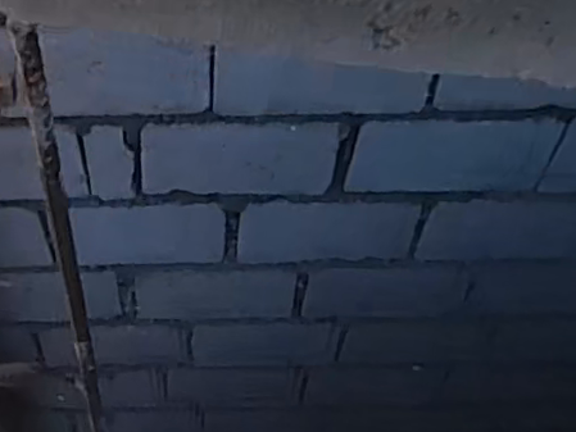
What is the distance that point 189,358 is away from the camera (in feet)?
6.684

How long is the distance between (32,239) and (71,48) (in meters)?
0.496

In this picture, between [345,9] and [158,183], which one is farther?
[158,183]

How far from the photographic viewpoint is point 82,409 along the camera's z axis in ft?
7.040

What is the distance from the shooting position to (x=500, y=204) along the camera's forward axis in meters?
1.710

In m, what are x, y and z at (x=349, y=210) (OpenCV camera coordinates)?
(0.126, -0.008, 1.683)

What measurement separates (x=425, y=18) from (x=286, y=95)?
3.886 ft

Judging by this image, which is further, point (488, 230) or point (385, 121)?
point (488, 230)

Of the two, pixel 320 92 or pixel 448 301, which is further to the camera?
pixel 448 301

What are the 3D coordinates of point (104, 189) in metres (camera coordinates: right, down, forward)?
(-0.387, -0.056, 1.554)

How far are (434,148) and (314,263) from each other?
39.9cm

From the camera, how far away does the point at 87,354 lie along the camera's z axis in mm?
1967

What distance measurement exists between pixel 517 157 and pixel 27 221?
3.346ft

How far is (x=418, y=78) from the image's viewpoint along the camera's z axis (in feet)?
4.731

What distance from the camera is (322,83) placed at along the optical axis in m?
1.440

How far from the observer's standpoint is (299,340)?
80.91 inches

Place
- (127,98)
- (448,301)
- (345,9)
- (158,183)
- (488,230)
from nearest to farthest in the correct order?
(345,9) → (127,98) → (158,183) → (488,230) → (448,301)

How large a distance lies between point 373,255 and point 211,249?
0.374m

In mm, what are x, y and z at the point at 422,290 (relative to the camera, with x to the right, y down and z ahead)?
(321, 186, 1912)

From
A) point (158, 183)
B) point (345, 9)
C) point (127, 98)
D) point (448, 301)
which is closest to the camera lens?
point (345, 9)

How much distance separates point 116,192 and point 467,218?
768 millimetres

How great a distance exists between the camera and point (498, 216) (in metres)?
1.735

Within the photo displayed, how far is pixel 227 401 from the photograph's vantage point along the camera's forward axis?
2.253m
